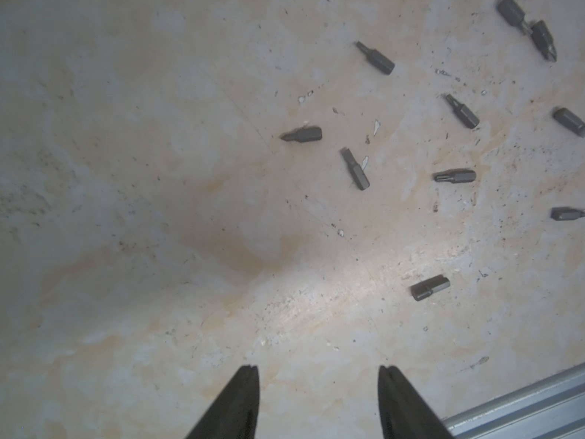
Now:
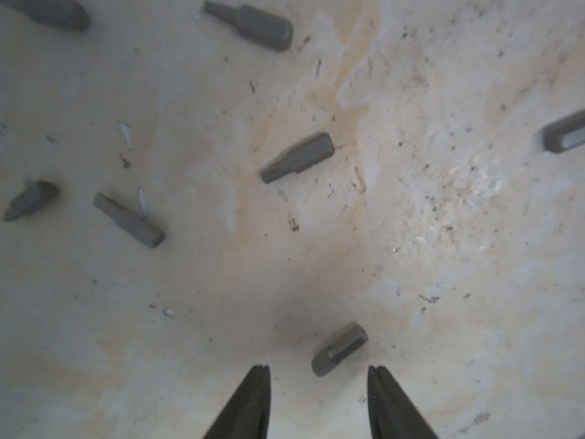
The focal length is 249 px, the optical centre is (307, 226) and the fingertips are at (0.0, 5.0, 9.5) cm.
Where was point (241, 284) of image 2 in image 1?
[393, 231]
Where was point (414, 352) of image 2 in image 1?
[465, 304]
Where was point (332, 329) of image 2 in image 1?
[428, 276]
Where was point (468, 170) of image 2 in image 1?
[520, 214]
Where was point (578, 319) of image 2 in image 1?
[543, 309]
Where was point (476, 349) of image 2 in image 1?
[495, 312]
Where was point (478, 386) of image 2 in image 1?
[489, 336]
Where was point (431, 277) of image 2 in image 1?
[488, 262]
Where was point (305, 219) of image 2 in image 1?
[442, 207]
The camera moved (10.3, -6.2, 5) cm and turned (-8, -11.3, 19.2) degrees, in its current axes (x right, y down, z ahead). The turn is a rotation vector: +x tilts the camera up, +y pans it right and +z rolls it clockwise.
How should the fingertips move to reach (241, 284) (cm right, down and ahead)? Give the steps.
Same point in image 1: (393, 231)
Lens distortion: small
Corrected for the turn = (393, 231) rotated by (8, 11.3, -19.2) degrees = (444, 155)
Shift in x = 444 - 241 = 203 px
Pixels from centre = 444 - 307 = 137 px
Depth = (focal length × move right - pixels from centre × move ahead) / shift = (249 × 10.3 - 137 × 5) / 203 = (2564.7 - 685) / 203 = 1879.7 / 203 = 9.3 cm
Right of the camera ≈ -2.5 cm
Down from the camera ≈ 2.0 cm
Offset = (right, down, depth) - fingertips = (-2.5, 2.0, 9.3) - (0.0, 5.0, 9.5) = (-2.5, -3.0, -0.2) cm
Between the fingers? no
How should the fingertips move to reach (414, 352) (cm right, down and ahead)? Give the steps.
Same point in image 1: (465, 304)
Lens distortion: small
Corrected for the turn = (465, 304) rotated by (8, 11.3, -19.2) degrees = (555, 205)
Shift in y = 205 - 352 = -147 px
Pixels from centre = 205 - 226 = -21 px
Depth = (focal length × move down - pixels from centre × move ahead) / shift = (249 × (-6.2) - (-21) × 5) / (-147) = (-1543.8 - (-105)) / (-147) = -1438.8 / (-147) = 9.8 cm
Right of the camera ≈ 4.2 cm
Down from the camera ≈ 4.6 cm
Offset = (right, down, depth) - fingertips = (4.2, 4.6, 9.8) - (0.0, 5.0, 9.5) = (4.2, -0.4, 0.3) cm
Between the fingers? maybe
